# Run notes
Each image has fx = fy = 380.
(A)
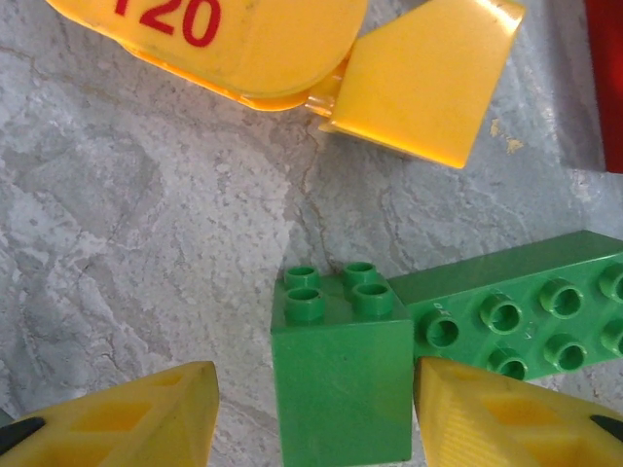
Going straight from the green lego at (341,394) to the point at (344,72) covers 2.7 inches.
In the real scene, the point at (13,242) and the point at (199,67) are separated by 3.1 inches, point to point.
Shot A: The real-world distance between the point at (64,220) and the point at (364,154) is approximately 3.3 inches.
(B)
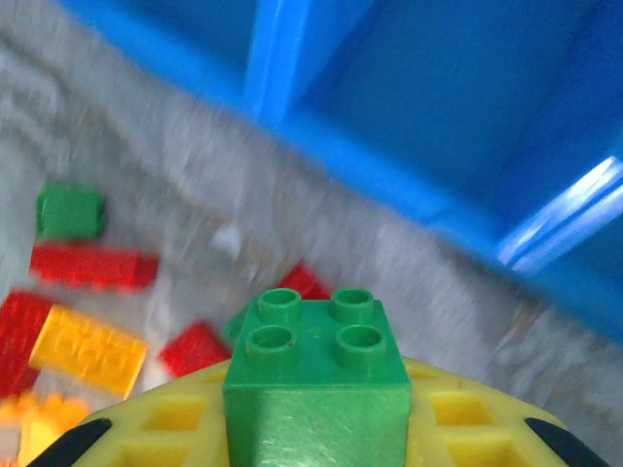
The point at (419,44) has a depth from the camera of 10.4 inches.
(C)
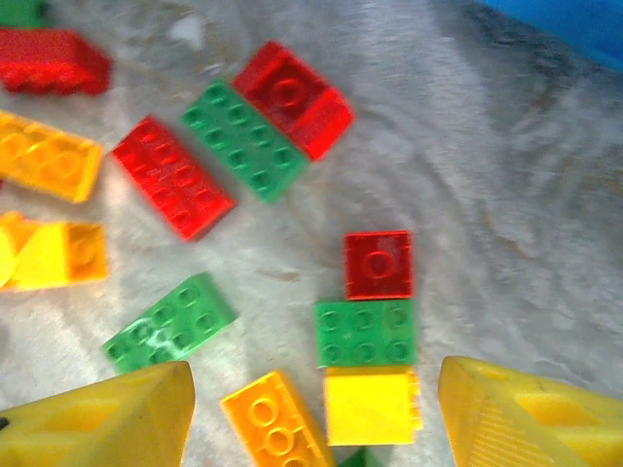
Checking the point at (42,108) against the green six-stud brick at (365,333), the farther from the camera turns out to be the point at (42,108).
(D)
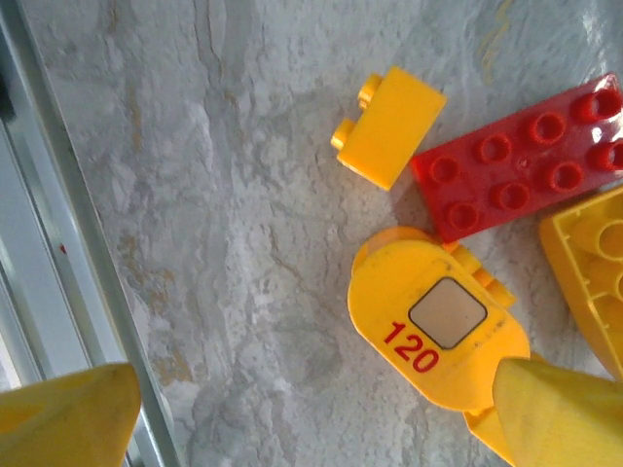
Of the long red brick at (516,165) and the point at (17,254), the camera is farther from the point at (17,254).
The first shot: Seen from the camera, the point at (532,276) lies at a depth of 3.8 inches.
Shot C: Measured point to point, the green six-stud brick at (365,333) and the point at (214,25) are 7.4 inches apart.
